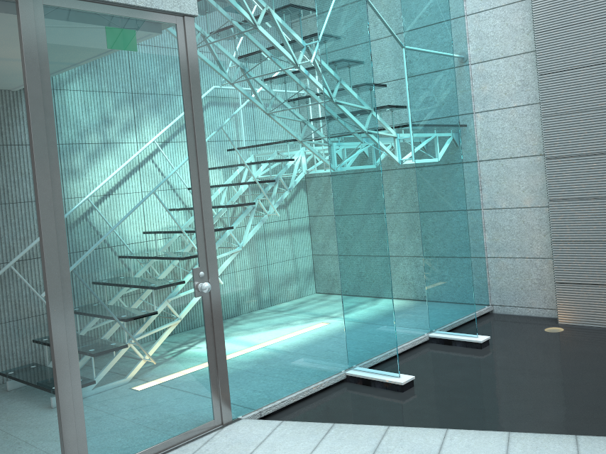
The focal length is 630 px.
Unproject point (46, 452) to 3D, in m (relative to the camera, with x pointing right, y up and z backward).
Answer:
(-1.22, -1.08, -3.08)

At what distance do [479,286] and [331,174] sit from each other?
201 centimetres

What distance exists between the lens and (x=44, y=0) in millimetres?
2552

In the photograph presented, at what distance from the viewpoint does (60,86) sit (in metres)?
2.60

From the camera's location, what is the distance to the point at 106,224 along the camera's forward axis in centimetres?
275

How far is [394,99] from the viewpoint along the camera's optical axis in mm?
4348

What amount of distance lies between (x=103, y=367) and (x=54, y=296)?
0.39 meters

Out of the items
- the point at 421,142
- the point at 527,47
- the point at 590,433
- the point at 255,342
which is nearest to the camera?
the point at 590,433

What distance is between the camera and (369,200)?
366 cm

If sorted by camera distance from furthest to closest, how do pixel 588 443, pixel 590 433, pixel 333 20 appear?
pixel 333 20 > pixel 590 433 > pixel 588 443

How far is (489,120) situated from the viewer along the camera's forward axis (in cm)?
509

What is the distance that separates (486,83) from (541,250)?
1.42 meters

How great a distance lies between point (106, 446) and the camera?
2.75m

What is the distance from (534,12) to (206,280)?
3190 mm

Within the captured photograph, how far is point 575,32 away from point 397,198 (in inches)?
68.7

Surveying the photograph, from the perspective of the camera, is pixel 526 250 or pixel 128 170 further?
pixel 526 250

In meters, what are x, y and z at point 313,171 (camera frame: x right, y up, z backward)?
(0.07, 0.33, -3.72)

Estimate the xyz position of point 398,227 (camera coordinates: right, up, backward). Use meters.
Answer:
(0.66, 0.00, -4.35)

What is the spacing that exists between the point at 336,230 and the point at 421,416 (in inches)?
47.1

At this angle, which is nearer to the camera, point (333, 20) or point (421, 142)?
point (333, 20)

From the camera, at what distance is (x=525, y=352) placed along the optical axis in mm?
4100

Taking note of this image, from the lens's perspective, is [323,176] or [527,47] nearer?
[323,176]

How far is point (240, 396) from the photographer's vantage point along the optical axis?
3.29 m
